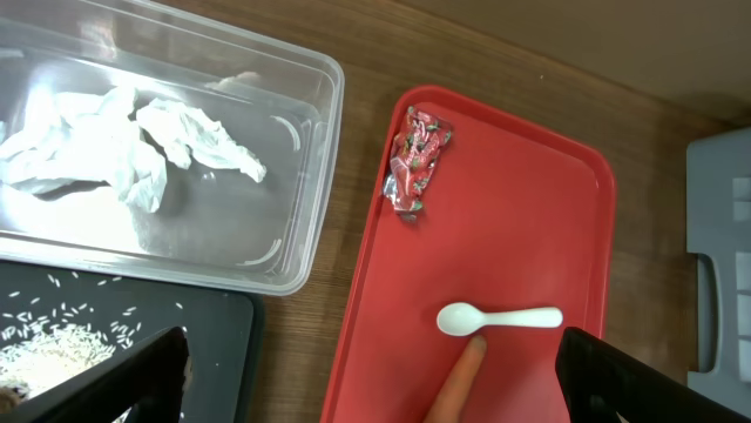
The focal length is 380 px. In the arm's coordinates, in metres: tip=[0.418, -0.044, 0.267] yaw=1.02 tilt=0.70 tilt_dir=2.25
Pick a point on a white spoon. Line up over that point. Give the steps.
White spoon: at (462, 319)
Where the gripper would land: (293, 301)
Gap right in the image ≈ 0.168 m
Gap up in the image ≈ -0.017 m
Image right, in the arm's axes = (cos(yaw), sin(yaw)) = (cos(1.02), sin(1.02)) = (0.523, 0.852)
Image up, in the arm's axes = (-sin(yaw), cos(yaw)) = (-0.852, 0.523)
Move = gap right · image right + gap up · image up = 0.168 · (0.523, 0.852) + (-0.017) · (-0.852, 0.523) = (0.102, 0.134) m
Target = tip + move = (0.418, -0.044) + (0.102, 0.134) = (0.520, 0.090) m
Length of the move = √(0.102² + 0.134²) = 0.168 m
Lined up before moving (within 0.02 m)? 0.168 ≥ 0.02, so no
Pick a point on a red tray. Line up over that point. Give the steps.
Red tray: at (501, 250)
Where the gripper would land: (293, 301)
Gap right in the image ≈ 0.225 m
Gap up in the image ≈ 0.055 m
Image right, in the arm's axes = (cos(yaw), sin(yaw)) = (cos(1.02), sin(1.02)) = (0.523, 0.852)
Image up, in the arm's axes = (-sin(yaw), cos(yaw)) = (-0.852, 0.523)
Move = gap right · image right + gap up · image up = 0.225 · (0.523, 0.852) + 0.055 · (-0.852, 0.523) = (0.071, 0.220) m
Target = tip + move = (0.418, -0.044) + (0.071, 0.220) = (0.489, 0.176) m
Length of the move = √(0.071² + 0.220²) = 0.231 m
Lined up before moving (within 0.02 m)? 0.231 ≥ 0.02, so no
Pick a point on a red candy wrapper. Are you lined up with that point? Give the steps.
Red candy wrapper: at (420, 140)
Where the gripper would land: (293, 301)
Gap right in the image ≈ 0.121 m
Gap up in the image ≈ 0.166 m
Image right, in the arm's axes = (cos(yaw), sin(yaw)) = (cos(1.02), sin(1.02)) = (0.523, 0.852)
Image up, in the arm's axes = (-sin(yaw), cos(yaw)) = (-0.852, 0.523)
Move = gap right · image right + gap up · image up = 0.121 · (0.523, 0.852) + 0.166 · (-0.852, 0.523) = (-0.078, 0.190) m
Target = tip + move = (0.418, -0.044) + (-0.078, 0.190) = (0.340, 0.146) m
Length of the move = √((-0.078)² + 0.190²) = 0.205 m
Lined up (within 0.02 m)? 0.205 ≥ 0.02, so no
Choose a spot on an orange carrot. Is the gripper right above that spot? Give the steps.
Orange carrot: at (462, 371)
Where the gripper would land: (293, 301)
Gap right in the image ≈ 0.164 m
Gap up in the image ≈ -0.067 m
Image right, in the arm's axes = (cos(yaw), sin(yaw)) = (cos(1.02), sin(1.02)) = (0.523, 0.852)
Image up, in the arm's axes = (-sin(yaw), cos(yaw)) = (-0.852, 0.523)
Move = gap right · image right + gap up · image up = 0.164 · (0.523, 0.852) + (-0.067) · (-0.852, 0.523) = (0.143, 0.105) m
Target = tip + move = (0.418, -0.044) + (0.143, 0.105) = (0.561, 0.061) m
Length of the move = √(0.143² + 0.105²) = 0.177 m
Lined up (within 0.02 m)? 0.177 ≥ 0.02, so no
